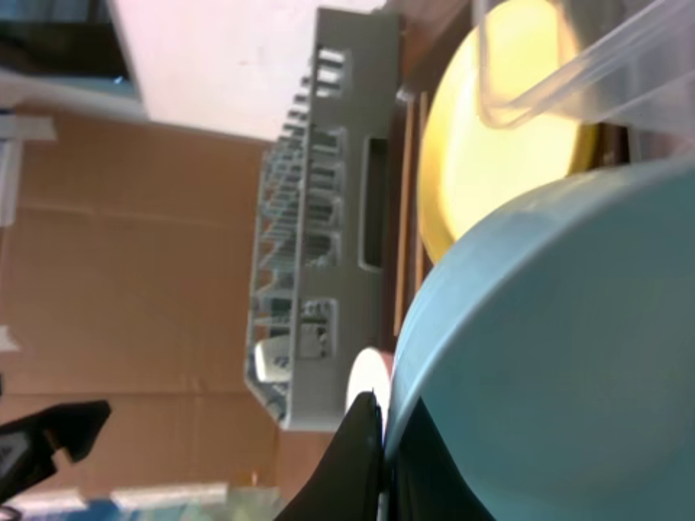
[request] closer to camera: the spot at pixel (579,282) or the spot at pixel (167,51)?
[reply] the spot at pixel (579,282)
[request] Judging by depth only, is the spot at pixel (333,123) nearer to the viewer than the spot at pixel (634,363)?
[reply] no
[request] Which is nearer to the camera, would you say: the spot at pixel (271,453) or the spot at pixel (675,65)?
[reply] the spot at pixel (675,65)
